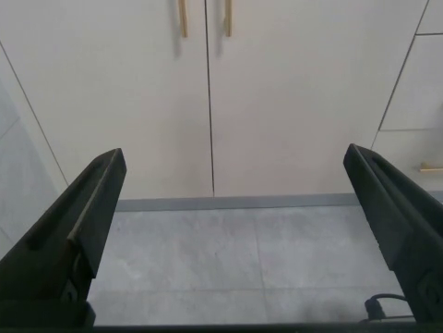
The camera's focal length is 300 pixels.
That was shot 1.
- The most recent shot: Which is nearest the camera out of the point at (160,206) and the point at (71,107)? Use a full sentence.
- Between the point at (160,206) and the point at (71,107), the one closer to the camera is the point at (71,107).
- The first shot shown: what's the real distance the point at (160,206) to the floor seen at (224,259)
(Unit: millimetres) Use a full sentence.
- A string stretched from the point at (160,206) to the floor seen at (224,259) would measure 285 millimetres.
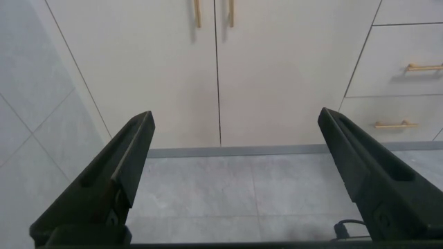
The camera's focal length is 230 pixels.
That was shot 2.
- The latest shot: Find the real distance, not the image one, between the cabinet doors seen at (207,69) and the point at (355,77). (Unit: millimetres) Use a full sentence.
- The distance separating the cabinet doors seen at (207,69) and the point at (355,77) is roughly 467 millimetres.
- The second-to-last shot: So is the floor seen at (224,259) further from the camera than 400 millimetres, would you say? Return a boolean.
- true
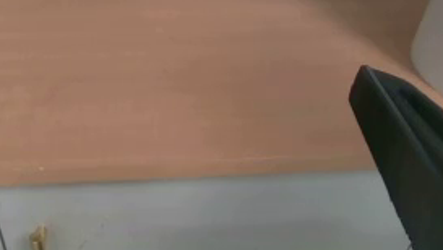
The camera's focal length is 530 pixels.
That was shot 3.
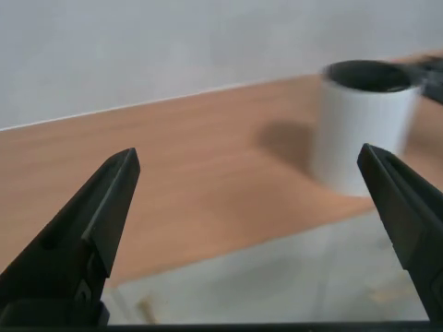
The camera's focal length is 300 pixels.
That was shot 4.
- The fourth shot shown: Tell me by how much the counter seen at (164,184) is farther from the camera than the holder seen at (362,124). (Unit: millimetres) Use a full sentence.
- The camera's distance to the counter seen at (164,184) is greater than its distance to the holder seen at (362,124) by 146 millimetres.
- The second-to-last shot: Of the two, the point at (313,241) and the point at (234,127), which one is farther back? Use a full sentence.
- Between the point at (234,127) and the point at (313,241), the one that lies farther from the camera is the point at (313,241).
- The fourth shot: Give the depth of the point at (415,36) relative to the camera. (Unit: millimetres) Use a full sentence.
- The distance from the camera to the point at (415,36) is 1092 millimetres.
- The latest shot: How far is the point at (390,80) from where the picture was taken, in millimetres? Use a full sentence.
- Along the camera's viewing axis, the point at (390,80) is 469 millimetres out.
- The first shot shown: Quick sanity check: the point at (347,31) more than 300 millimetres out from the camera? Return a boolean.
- true
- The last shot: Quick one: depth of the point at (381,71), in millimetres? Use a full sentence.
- Relative to the camera, the point at (381,71) sits at a depth of 501 millimetres.
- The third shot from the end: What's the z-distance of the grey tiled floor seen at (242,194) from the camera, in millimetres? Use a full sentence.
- The camera is separated from the grey tiled floor seen at (242,194) by 868 millimetres.
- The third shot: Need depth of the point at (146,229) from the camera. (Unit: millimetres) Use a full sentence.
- The point at (146,229) sits 479 millimetres from the camera.
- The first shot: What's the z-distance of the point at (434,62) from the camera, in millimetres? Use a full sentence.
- The depth of the point at (434,62) is 650 millimetres.
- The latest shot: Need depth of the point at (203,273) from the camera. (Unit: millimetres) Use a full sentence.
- The camera depth at the point at (203,273) is 504 millimetres.
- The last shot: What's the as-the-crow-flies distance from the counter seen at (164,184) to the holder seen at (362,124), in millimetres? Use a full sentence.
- The actual distance between the counter seen at (164,184) and the holder seen at (362,124) is close to 380 millimetres.
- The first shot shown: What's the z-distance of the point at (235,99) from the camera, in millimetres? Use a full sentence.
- The point at (235,99) sits 692 millimetres from the camera.
